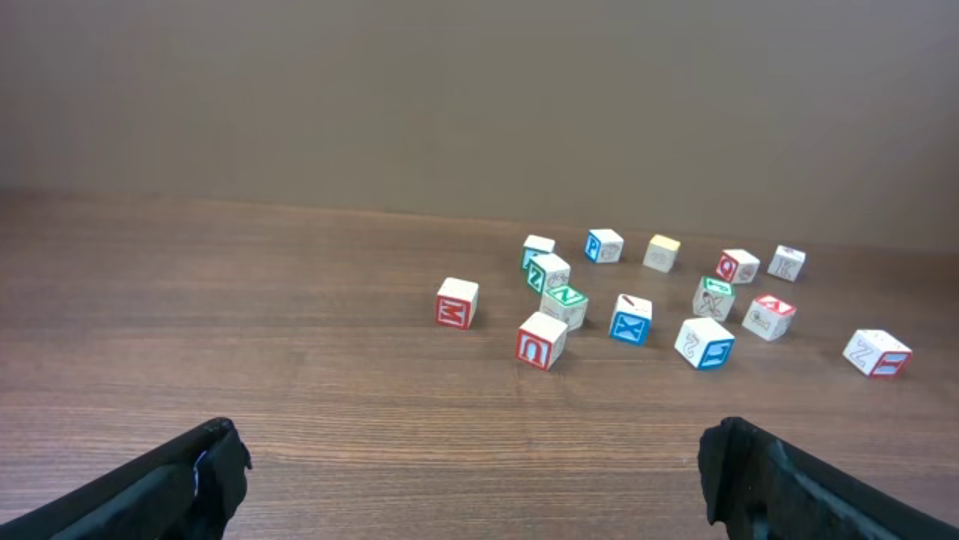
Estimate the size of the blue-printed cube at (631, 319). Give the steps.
Real size: about 4.1 cm
Edges: (626, 343), (637, 297)
Apparent size = sqrt((637 - 626)^2 + (343 - 297)^2) = 47 px
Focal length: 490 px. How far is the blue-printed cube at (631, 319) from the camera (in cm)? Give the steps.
Depth = focal length * real size / apparent size = 490 * 4.1 / 47 = 42.7 cm
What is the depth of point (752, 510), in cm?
8.3
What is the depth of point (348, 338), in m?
0.391
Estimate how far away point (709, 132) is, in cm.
59.6
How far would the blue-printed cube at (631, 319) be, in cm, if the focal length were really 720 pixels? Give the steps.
Depth = focal length * real size / apparent size = 720 * 4.1 / 47 = 62.8 cm
